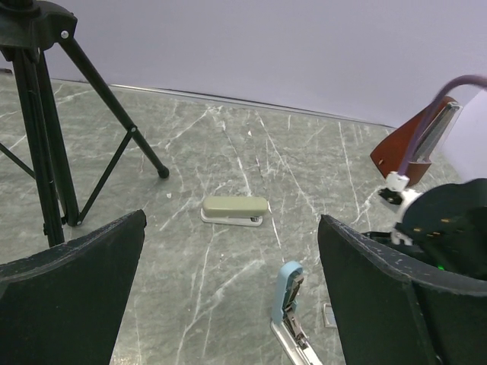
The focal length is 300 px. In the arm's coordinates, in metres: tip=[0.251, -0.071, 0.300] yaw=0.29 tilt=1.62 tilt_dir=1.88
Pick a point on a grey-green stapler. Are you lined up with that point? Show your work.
Grey-green stapler: pixel (234, 209)
Spot straight below the gripper: (166, 354)
Error right in the image ~ 0.065 m
Error up in the image ~ 0.200 m
Image right, in the arm's axes = (cos(yaw), sin(yaw)) = (cos(0.29), sin(0.29)) = (0.958, 0.286)
Image up, in the arm's axes = (-sin(yaw), cos(yaw)) = (-0.286, 0.958)
Move = error right * image right + error up * image up = 0.065 * (0.958, 0.286) + 0.200 * (-0.286, 0.958) = (0.005, 0.210) m
Target = tip + move = (0.251, -0.071) + (0.005, 0.210) = (0.256, 0.139) m
Distance to move = sqrt(0.005**2 + 0.210**2) = 0.210 m
Lined up (within 0.02 m)? 0.210 >= 0.02, so no
